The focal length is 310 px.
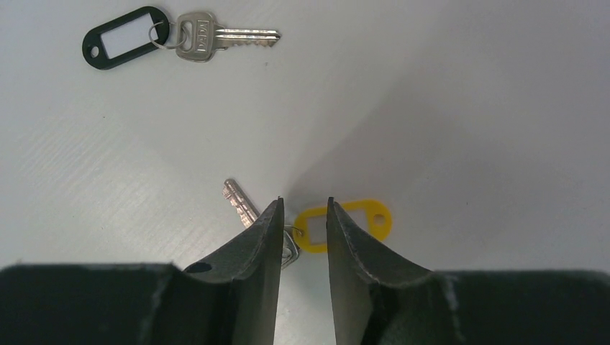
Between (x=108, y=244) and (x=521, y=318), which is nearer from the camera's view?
(x=521, y=318)

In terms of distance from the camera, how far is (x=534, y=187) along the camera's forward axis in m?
0.15

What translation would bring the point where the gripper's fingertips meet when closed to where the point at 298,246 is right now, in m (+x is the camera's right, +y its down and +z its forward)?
(-0.003, 0.021, 0.009)

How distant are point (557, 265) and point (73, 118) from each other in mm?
261

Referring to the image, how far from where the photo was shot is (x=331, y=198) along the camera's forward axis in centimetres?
15.5

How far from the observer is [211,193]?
0.526ft

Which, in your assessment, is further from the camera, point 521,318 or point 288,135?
point 288,135

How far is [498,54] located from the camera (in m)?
0.15

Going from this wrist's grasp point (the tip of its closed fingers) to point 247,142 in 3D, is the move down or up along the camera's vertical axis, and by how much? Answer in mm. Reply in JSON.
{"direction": "up", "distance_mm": 32}

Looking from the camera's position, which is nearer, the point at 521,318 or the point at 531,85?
the point at 521,318

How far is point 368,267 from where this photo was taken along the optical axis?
7.5cm

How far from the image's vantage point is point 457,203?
0.507 feet

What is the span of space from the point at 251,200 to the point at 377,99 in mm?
82

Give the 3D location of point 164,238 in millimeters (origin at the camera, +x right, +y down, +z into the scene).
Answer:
(-75, 35, 162)

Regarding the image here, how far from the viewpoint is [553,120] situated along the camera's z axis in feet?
0.50

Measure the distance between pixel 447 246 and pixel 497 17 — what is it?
0.12 meters

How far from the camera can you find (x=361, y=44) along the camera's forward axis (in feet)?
0.51

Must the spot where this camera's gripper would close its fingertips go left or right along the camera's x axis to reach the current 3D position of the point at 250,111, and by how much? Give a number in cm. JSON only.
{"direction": "left", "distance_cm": 2.8}

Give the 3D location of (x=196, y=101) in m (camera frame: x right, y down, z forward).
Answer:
(-0.058, -0.037, 0.160)

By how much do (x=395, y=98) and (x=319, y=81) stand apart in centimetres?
3.9

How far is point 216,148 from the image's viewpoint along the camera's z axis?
0.16 meters

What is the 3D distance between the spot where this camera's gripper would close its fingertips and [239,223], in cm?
3.6

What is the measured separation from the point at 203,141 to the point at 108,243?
7.5 centimetres

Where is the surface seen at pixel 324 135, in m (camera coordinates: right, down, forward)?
(0.009, -0.019, 0.157)

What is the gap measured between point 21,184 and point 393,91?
203 millimetres
